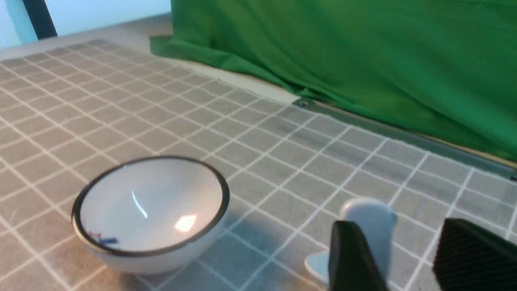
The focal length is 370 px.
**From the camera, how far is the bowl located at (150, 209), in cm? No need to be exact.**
It's roughly 30 cm from the lens.

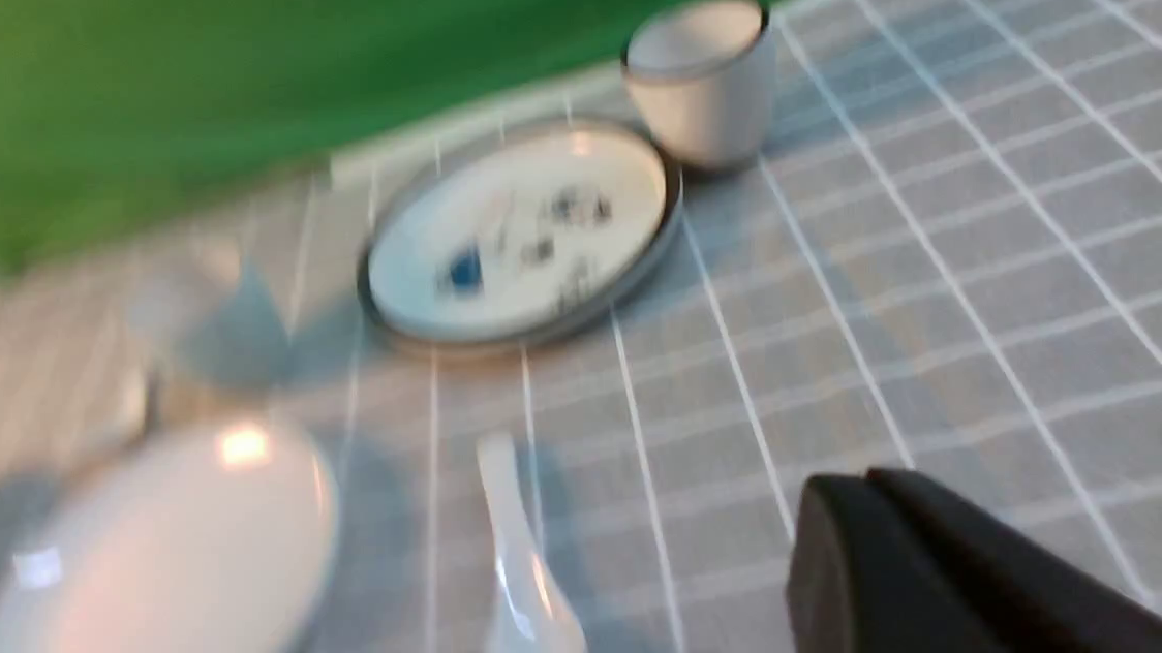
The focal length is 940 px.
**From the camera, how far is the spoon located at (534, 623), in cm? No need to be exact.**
It's roughly 35 cm from the lens.

